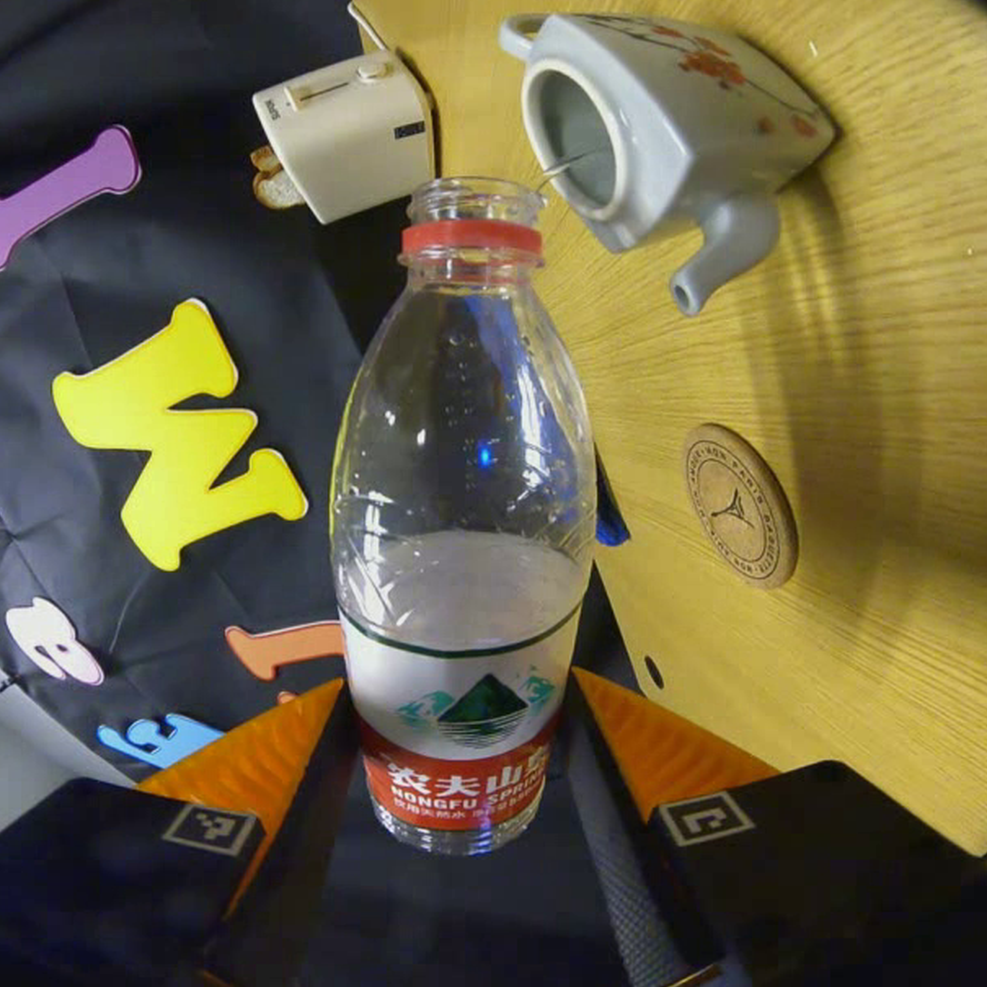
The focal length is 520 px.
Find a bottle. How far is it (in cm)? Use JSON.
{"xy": [460, 531], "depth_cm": 9.0}
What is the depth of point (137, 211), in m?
0.478
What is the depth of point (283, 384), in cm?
53.9
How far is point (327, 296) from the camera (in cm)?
52.2
